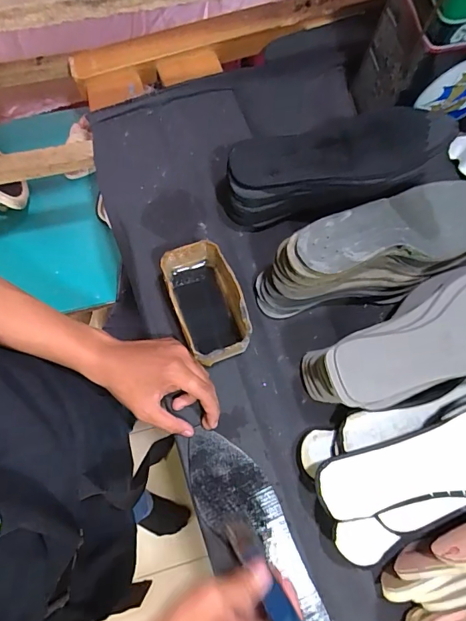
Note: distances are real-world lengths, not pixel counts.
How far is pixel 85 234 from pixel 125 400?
19.06 inches

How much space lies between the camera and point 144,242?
0.535 m

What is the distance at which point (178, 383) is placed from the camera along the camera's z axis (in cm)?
43.1

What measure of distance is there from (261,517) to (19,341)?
1.023 feet

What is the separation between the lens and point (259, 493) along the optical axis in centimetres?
45.8

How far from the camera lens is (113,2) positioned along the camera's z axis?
1.346 feet

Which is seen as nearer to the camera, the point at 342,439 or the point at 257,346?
the point at 342,439

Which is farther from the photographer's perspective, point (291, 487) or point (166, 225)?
point (166, 225)

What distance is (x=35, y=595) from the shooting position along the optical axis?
302 millimetres

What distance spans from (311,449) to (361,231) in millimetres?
244

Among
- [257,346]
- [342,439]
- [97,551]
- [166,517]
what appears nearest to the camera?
[97,551]

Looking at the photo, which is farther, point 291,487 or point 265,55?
point 265,55

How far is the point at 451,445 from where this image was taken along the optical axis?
16.31 inches

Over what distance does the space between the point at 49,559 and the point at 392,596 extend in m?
0.324

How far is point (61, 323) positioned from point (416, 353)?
355 mm

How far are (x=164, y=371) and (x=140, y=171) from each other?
0.941 feet

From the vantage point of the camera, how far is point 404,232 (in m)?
0.455

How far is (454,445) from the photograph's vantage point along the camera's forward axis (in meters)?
0.414

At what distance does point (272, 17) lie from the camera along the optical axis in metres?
0.617

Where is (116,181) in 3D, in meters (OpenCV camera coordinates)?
(-0.154, -0.169, 0.553)

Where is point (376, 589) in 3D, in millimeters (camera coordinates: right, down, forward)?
(151, 295, 441)

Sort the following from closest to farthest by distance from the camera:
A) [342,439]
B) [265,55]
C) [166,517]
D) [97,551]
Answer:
1. [97,551]
2. [342,439]
3. [265,55]
4. [166,517]

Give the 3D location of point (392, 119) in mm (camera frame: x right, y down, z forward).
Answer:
(178, -214, 482)
